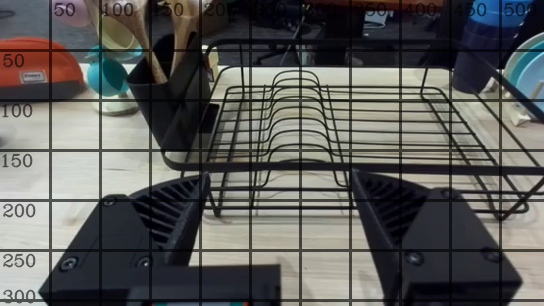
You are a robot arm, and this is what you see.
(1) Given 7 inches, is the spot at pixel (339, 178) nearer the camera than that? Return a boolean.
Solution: False
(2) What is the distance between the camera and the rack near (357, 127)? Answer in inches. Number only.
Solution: 18.6
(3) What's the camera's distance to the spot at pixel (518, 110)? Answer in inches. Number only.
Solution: 18.3
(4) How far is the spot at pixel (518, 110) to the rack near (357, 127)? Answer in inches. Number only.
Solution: 9.5
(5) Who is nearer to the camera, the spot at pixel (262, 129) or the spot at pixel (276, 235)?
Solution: spot at pixel (276, 235)
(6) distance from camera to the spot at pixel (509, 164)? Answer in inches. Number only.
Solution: 16.0
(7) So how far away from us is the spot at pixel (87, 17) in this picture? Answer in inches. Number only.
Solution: 17.6
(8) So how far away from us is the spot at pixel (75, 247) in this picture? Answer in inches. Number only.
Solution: 4.7
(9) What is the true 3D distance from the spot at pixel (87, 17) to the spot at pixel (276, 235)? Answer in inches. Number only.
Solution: 16.1
